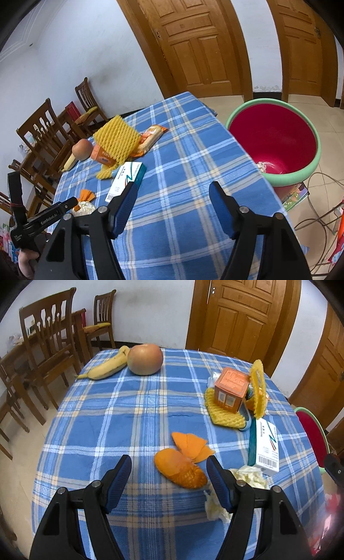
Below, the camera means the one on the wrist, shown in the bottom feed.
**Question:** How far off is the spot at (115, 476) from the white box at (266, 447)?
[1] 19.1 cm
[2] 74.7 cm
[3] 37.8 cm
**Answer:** 1

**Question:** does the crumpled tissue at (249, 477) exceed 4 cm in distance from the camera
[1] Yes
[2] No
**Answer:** 1

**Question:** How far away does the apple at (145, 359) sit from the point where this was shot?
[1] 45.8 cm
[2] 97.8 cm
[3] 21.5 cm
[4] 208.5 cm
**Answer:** 3

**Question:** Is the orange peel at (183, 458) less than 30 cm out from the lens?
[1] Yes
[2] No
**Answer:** 1

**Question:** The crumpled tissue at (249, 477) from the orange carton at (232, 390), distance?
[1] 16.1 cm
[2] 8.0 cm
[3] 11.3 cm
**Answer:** 3

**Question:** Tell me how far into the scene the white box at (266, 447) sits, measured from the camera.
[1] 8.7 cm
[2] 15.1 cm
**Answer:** 2

